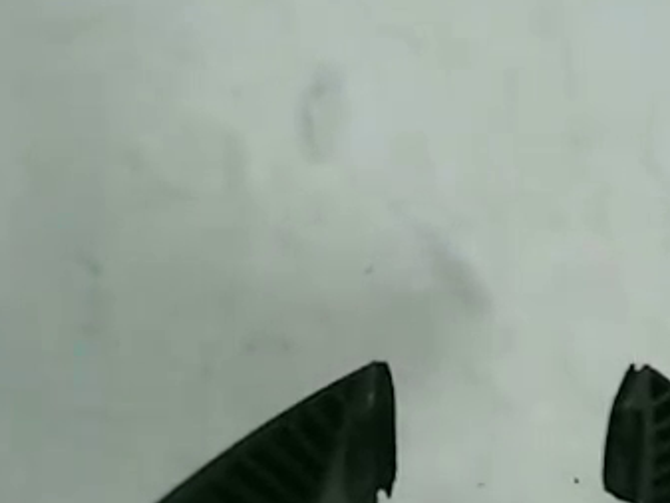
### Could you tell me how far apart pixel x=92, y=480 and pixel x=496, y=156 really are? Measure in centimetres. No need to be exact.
11 centimetres

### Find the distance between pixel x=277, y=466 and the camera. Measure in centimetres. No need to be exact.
11 centimetres

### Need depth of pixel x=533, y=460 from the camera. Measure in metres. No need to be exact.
0.17 metres

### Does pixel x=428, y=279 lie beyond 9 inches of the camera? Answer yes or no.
No

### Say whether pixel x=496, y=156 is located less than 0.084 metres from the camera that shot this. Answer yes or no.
No

